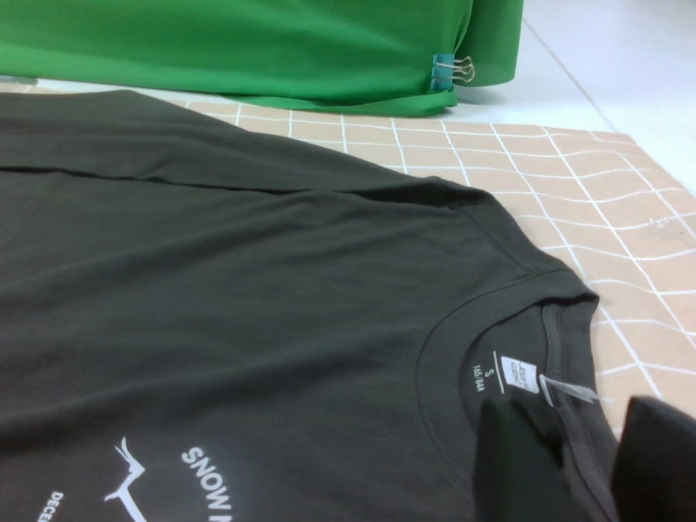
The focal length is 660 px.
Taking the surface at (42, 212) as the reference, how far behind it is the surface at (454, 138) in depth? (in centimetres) The surface at (454, 138) is farther by 17.6 centimeters.
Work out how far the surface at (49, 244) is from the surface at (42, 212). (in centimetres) Estimated: 4.1 centimeters.
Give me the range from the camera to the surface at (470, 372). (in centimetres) Close to 33.6 centimeters.
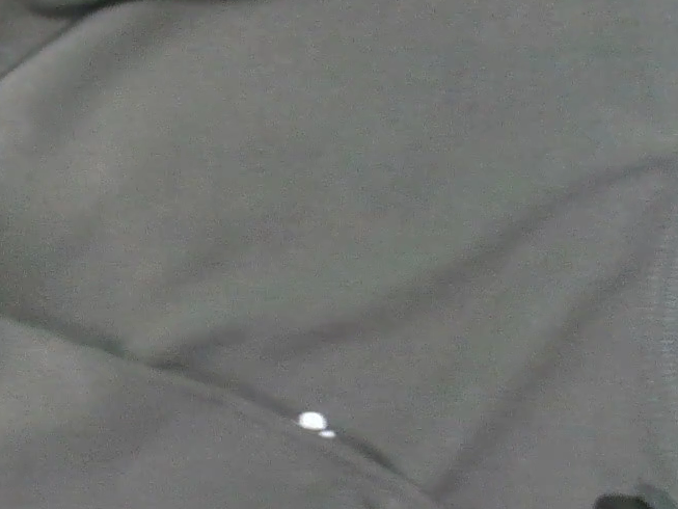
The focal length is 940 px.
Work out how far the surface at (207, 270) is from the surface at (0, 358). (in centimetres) Estimated: 6.6 centimeters.
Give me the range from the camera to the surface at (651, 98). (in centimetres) Close to 27.6 centimeters.
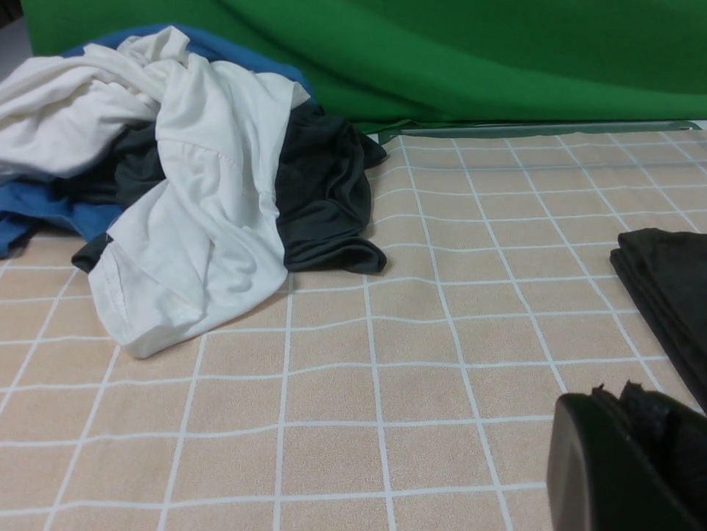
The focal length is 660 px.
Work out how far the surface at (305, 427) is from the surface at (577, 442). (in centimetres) Estimated: 23.0 centimeters.
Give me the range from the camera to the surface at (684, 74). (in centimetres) Close to 62.1 centimeters.
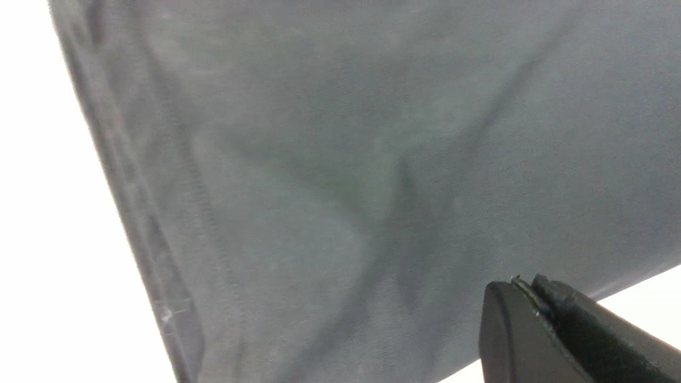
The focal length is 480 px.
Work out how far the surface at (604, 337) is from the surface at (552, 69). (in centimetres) Estimated: 22.1 centimeters.
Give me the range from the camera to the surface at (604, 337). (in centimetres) Close to 9.1 centimeters.
